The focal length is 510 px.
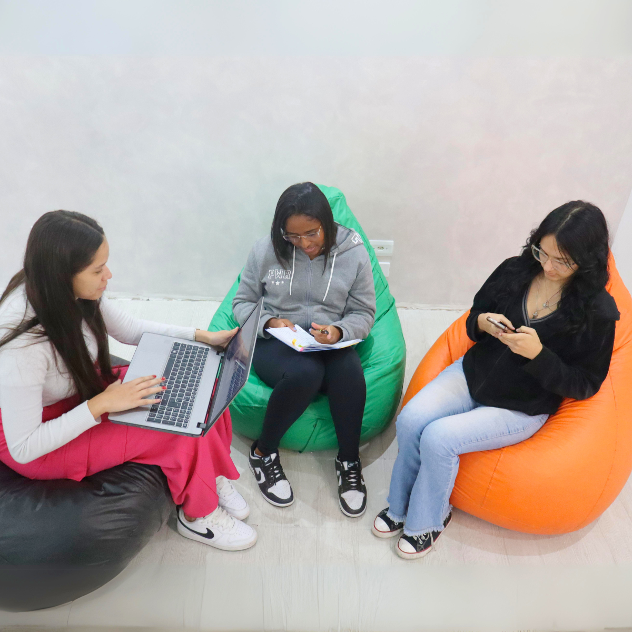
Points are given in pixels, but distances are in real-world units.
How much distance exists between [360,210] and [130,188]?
1.12m

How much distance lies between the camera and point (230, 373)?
151 centimetres

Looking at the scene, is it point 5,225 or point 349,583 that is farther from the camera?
point 5,225

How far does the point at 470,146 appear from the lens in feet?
7.48

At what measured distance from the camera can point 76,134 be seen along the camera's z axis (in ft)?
7.55

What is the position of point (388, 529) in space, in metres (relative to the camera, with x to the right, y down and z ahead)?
(0.24, 0.72, 1.70)

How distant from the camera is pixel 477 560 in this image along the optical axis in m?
1.64

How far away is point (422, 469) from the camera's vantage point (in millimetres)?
1570

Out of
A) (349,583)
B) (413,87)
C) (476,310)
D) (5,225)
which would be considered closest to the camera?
(349,583)

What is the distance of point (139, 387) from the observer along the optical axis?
1376 millimetres

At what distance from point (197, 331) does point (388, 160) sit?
4.02 ft

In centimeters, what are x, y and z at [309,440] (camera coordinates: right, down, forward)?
(-2, 46, 190)

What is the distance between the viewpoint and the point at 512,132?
7.36 ft

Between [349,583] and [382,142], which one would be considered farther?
[382,142]

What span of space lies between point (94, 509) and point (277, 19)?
1.85 metres

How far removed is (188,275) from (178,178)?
1.83 ft

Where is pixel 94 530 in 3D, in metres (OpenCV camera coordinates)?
(-0.59, 0.57, 1.35)

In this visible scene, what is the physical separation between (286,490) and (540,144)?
6.04 ft

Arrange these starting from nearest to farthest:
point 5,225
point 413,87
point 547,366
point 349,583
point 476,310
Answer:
1. point 349,583
2. point 547,366
3. point 476,310
4. point 413,87
5. point 5,225

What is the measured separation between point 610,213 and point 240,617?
2559 millimetres

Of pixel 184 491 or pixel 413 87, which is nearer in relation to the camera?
pixel 184 491

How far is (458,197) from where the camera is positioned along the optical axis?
2416mm

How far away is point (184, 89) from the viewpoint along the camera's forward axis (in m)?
2.17
